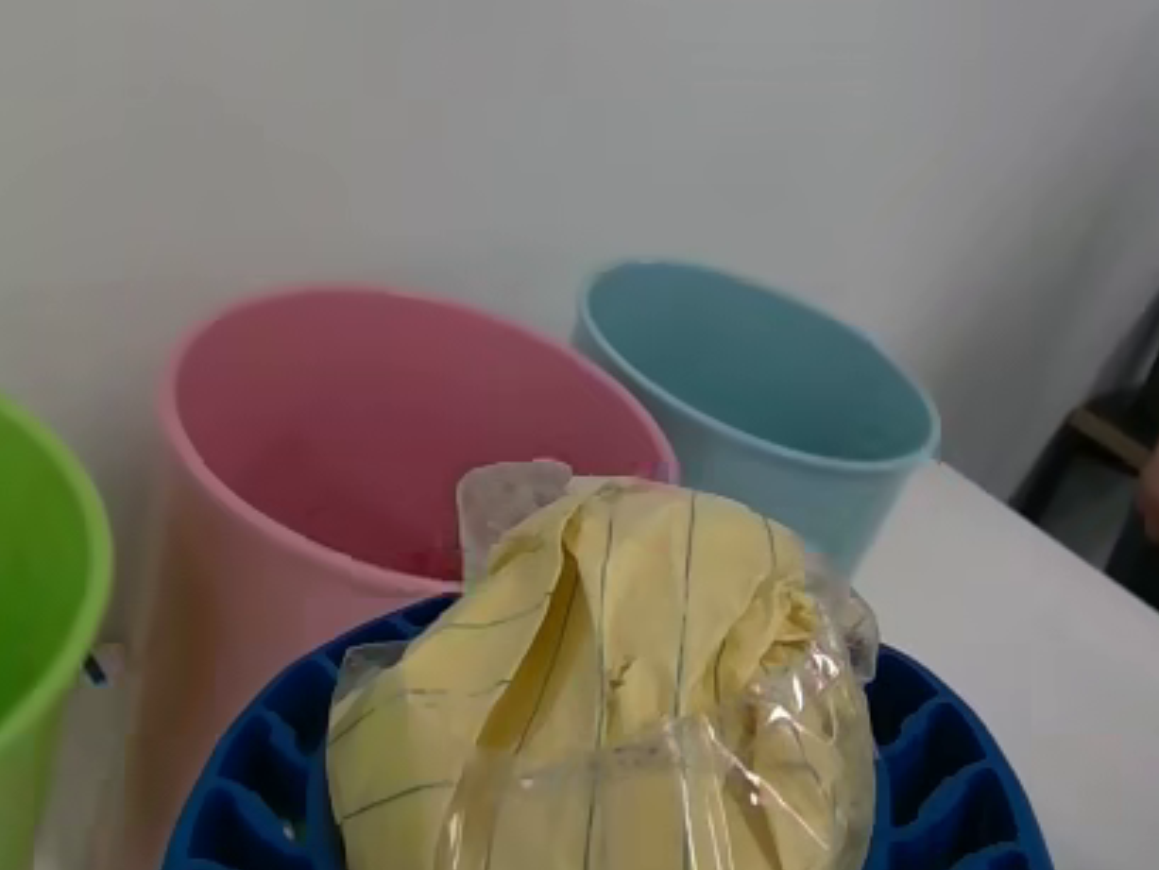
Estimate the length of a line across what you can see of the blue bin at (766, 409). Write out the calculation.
Physical span: about 15.3 cm
Opposite edges: (585, 293), (902, 487)
Apparent span = sqrt((902 - 585)^2 + (487 - 293)^2) = 372 px
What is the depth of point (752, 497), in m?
0.41
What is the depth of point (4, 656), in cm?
30.0
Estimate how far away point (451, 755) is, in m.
0.09
